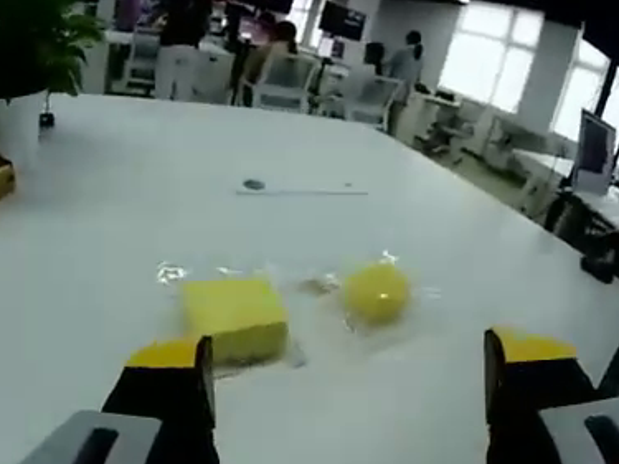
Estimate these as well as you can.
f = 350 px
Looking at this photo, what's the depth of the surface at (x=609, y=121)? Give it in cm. The depth is 321.0 cm.
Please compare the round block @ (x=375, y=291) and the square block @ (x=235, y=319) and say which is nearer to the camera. The nearer one is the square block.
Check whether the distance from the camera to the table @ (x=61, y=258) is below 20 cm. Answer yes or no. No.
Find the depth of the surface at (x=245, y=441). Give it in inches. Maybe 9.3 in.
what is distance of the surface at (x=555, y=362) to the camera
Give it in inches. Somewhere near 3.0 in.
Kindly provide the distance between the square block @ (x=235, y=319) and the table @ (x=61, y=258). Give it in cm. Just about 22.9 cm.
